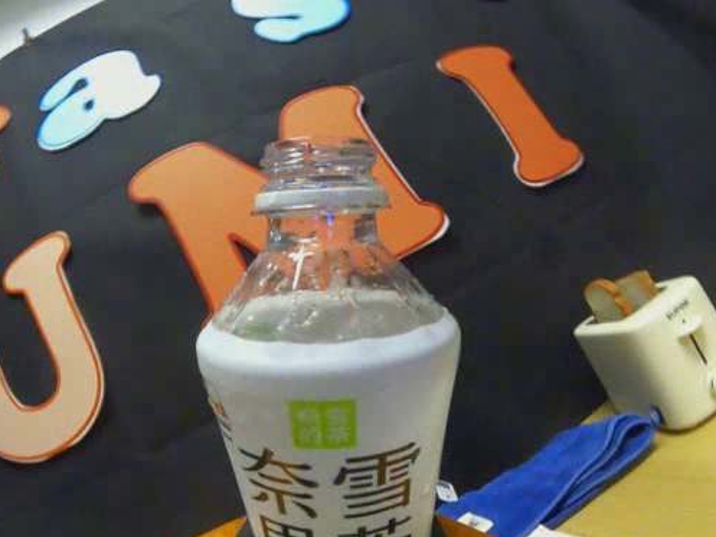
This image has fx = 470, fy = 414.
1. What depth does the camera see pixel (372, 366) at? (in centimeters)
8.2
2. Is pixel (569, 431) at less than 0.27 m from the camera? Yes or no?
No
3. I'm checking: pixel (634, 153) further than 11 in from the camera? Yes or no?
Yes
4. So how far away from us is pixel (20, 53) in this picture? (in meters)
0.695
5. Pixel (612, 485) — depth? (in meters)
0.404
